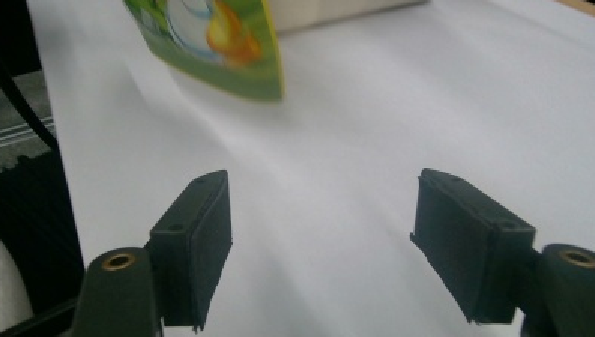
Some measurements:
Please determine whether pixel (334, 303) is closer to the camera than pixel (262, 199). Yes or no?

Yes

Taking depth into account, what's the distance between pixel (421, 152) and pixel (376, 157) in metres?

Roughly 0.031 m

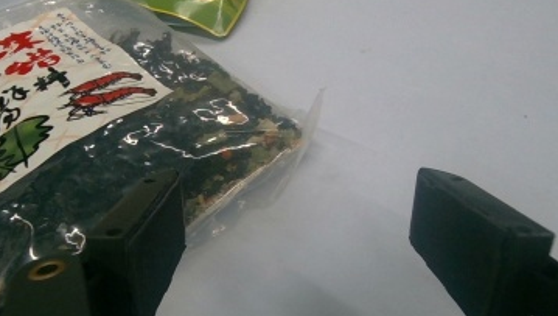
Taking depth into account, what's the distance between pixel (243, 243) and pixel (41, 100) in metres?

Roughly 0.121 m

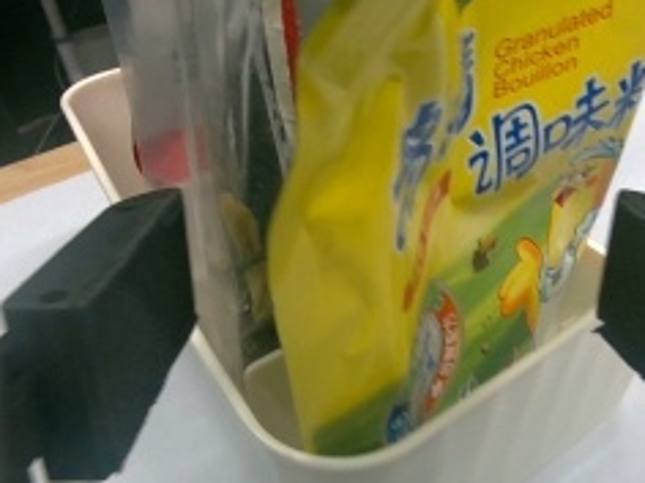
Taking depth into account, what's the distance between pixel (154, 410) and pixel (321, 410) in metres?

Roughly 0.146 m

